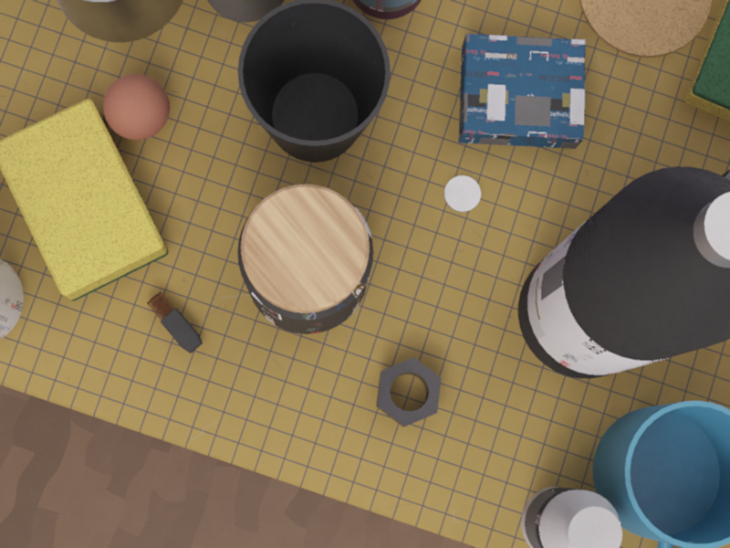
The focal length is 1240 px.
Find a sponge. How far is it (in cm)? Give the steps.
Position in the image: (79, 200)
Edge pixels: (40, 121), (118, 279)
Apparent size = sqrt((118 - 40)^2 + (279 - 121)^2) = 176 px
Physical size: about 11.3 cm
Distance = focal length * physical size / apparent size = 1240 * 11.3 / 176 = 79.6 cm
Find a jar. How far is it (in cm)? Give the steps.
Position in the image: (306, 258)
Edge pixels: (238, 241), (368, 275)
Apparent size = sqrt((368 - 238)^2 + (275 - 241)^2) = 134 px
Physical size: about 7.9 cm
Distance = focal length * physical size / apparent size = 1240 * 7.9 / 134 = 73.1 cm
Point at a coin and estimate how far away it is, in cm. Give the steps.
Position in the image: (462, 194)
Edge pixels: (444, 193), (480, 193)
Apparent size = 480 - 444 = 36 px
Physical size: about 2.4 cm
Distance = focal length * physical size / apparent size = 1240 * 2.4 / 36 = 82.7 cm
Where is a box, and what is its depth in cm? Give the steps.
Position in the image: (522, 91)
Edge pixels: (460, 88), (584, 94)
Apparent size = sqrt((584 - 460)^2 + (94 - 88)^2) = 124 px
Physical size: about 8.2 cm
Distance = focal length * physical size / apparent size = 1240 * 8.2 / 124 = 82.0 cm
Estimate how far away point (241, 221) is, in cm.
82.4
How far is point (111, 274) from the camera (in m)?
0.791
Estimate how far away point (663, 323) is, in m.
0.575
